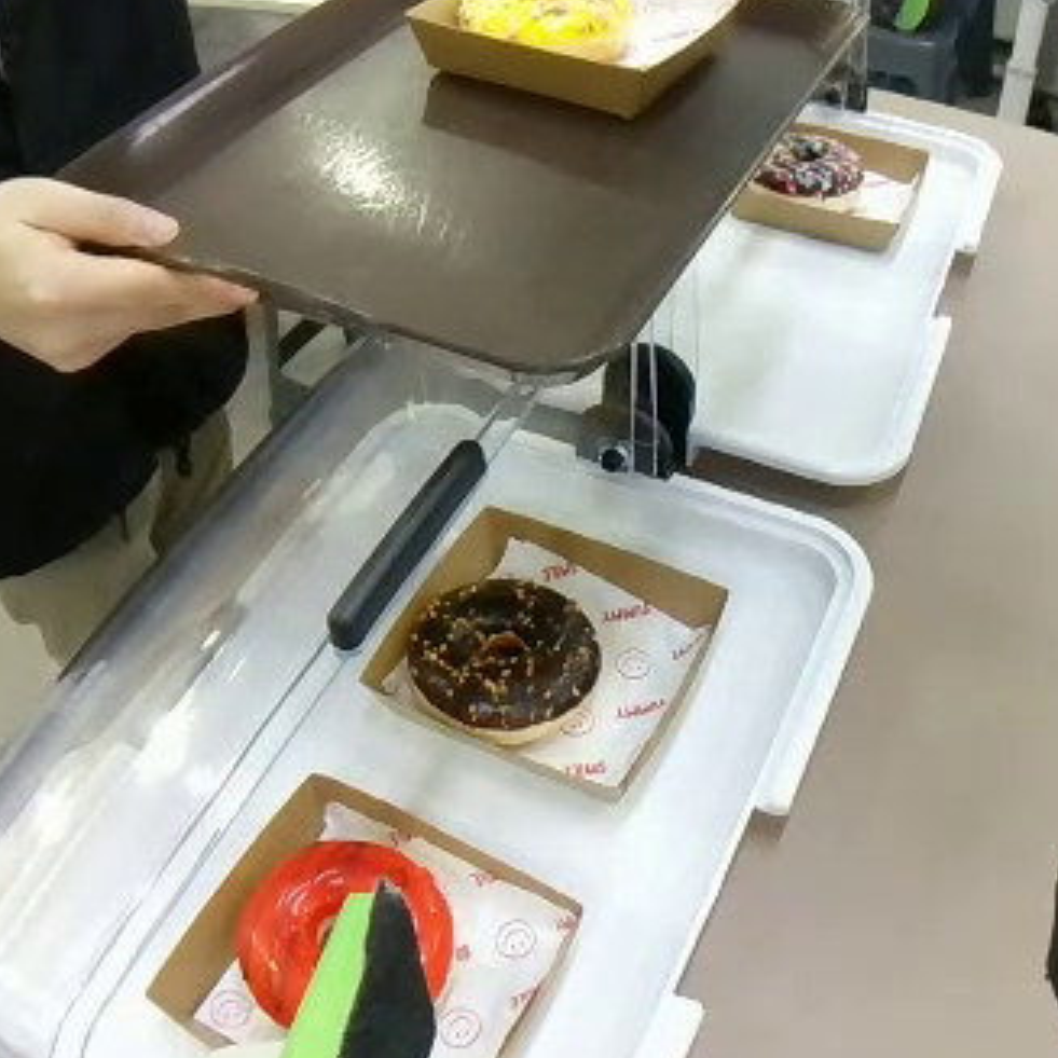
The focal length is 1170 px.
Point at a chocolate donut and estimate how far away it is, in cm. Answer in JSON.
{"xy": [499, 658], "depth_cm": 56.0}
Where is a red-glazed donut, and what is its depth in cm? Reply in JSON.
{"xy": [286, 926], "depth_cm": 46.0}
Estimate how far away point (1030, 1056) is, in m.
0.463
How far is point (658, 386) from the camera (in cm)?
63.4
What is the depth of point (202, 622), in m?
0.573
